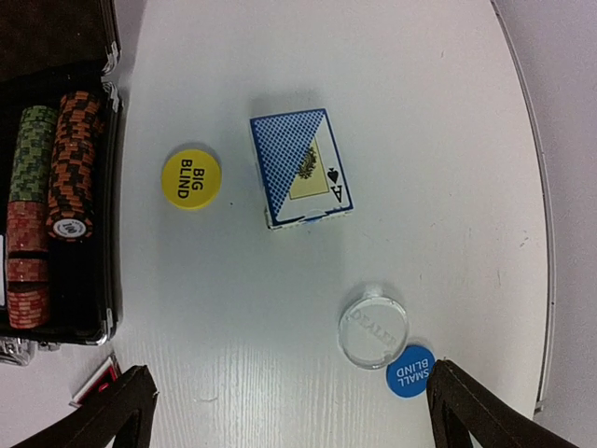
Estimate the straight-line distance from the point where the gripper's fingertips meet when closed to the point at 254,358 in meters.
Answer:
0.16

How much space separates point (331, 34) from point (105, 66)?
0.22 meters

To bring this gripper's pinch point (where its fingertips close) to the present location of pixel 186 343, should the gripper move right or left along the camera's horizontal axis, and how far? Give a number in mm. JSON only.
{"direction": "left", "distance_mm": 83}

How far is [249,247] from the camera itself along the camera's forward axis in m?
0.25

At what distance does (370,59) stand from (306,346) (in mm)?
284

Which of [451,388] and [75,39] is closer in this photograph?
[451,388]

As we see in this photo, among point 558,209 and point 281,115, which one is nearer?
point 281,115

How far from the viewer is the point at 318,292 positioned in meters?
0.26

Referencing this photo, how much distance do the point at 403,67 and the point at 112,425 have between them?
365 mm

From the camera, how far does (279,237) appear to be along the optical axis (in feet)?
0.84

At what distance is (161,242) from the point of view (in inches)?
9.56

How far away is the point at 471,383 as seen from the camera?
0.07m

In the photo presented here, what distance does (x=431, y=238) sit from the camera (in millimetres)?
278

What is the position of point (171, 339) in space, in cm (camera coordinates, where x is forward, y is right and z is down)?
(23.3, -9.6, 9.1)

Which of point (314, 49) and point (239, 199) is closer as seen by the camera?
point (239, 199)

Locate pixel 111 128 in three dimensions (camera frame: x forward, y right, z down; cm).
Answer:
(21.6, -14.1, -7.5)

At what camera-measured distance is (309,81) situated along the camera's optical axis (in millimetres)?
282

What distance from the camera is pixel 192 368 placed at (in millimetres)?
232

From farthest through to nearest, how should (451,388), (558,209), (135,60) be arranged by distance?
(558,209) > (135,60) > (451,388)

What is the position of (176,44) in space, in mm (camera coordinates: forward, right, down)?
(268, -113, -177)

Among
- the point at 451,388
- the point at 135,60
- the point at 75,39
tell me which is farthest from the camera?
the point at 135,60

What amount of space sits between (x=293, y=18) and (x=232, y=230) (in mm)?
230

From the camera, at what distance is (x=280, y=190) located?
0.24 metres

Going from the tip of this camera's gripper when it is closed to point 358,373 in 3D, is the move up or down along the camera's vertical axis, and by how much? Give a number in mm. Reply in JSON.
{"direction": "down", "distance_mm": 76}

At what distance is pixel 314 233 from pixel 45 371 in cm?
27.6

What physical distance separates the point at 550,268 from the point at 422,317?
0.668 ft

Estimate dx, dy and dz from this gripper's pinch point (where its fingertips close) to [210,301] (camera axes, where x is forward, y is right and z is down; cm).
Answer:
(14.9, -6.3, 0.9)
